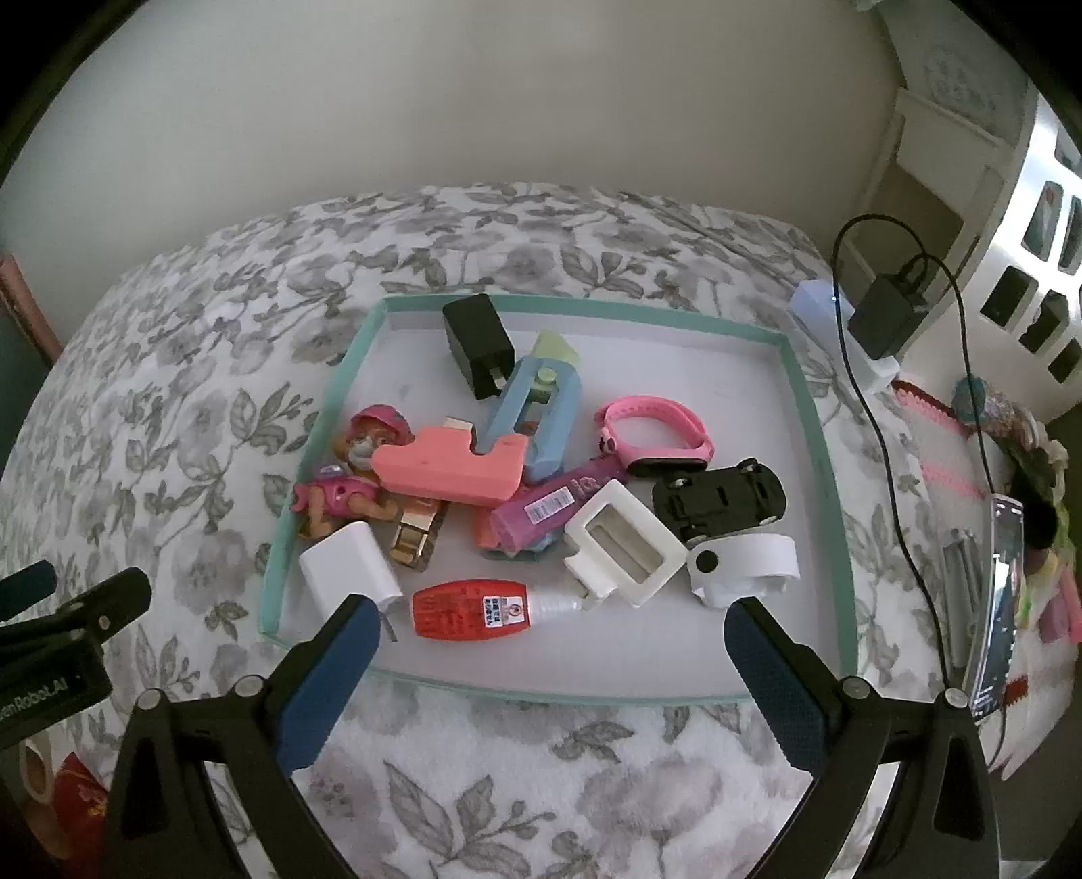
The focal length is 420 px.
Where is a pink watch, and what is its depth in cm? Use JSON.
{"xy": [640, 462], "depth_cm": 20.9}
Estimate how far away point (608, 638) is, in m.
0.184
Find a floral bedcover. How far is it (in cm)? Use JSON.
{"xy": [261, 337], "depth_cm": 28.7}
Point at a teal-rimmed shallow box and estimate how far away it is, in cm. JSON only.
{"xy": [738, 373], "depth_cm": 26.3}
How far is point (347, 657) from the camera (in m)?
0.084
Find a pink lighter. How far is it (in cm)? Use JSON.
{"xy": [531, 514], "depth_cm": 17.4}
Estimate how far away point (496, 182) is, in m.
0.412
